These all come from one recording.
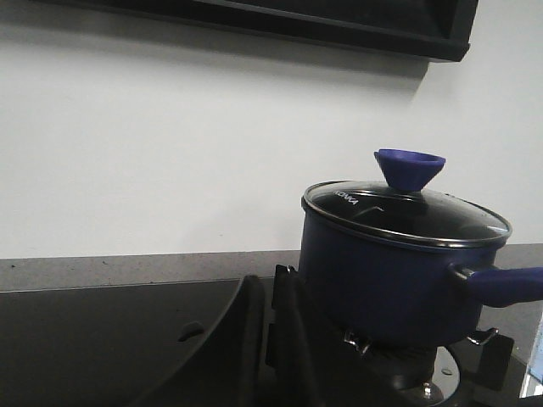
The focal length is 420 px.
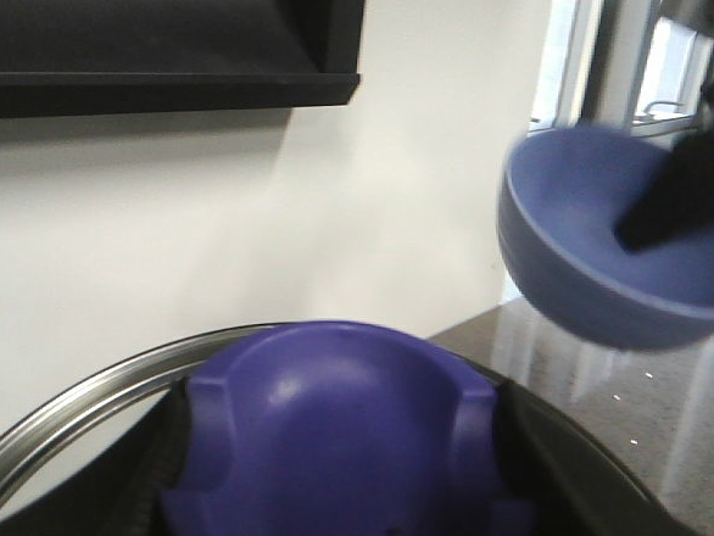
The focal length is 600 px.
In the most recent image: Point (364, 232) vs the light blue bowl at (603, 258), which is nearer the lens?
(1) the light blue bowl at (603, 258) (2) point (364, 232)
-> 1
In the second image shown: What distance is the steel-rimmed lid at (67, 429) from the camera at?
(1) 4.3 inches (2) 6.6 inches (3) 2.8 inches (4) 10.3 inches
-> 2
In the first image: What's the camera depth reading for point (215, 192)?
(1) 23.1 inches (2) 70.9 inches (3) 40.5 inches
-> 1
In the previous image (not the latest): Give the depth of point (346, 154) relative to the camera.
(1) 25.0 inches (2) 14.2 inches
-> 1
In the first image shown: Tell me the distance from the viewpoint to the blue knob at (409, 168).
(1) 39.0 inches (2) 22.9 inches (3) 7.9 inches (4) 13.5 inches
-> 4
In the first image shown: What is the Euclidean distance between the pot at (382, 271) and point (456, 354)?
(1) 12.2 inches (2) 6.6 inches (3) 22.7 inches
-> 2
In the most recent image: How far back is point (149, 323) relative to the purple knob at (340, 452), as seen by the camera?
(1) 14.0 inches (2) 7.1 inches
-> 1
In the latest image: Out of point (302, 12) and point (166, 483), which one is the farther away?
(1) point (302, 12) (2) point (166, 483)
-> 1
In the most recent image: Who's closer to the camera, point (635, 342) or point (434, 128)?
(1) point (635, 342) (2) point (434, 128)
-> 1
